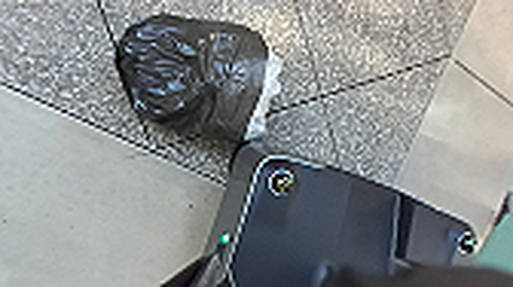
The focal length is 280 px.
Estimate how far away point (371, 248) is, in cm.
68.2
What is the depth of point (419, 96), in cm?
104.9
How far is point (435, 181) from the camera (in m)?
1.07
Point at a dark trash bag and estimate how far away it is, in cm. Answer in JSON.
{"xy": [190, 62], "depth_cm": 62.4}
